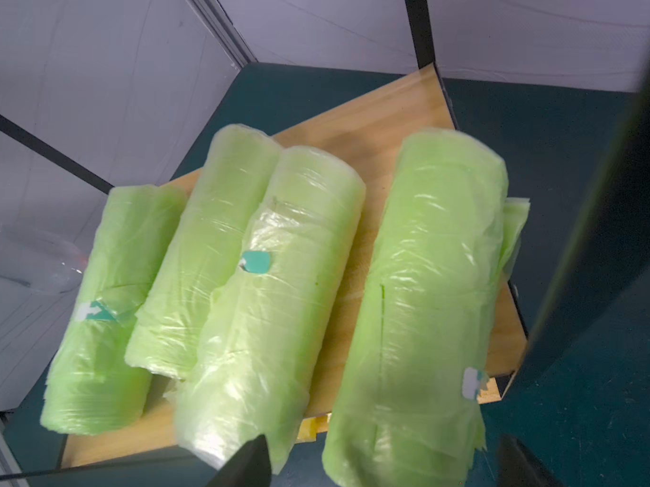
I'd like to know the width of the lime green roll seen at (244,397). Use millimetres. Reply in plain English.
Width-wise, the lime green roll seen at (244,397) comes in at 52 mm.
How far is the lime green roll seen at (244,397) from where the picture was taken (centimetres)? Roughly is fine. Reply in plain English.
The lime green roll seen at (244,397) appears at a camera distance of 13 cm.
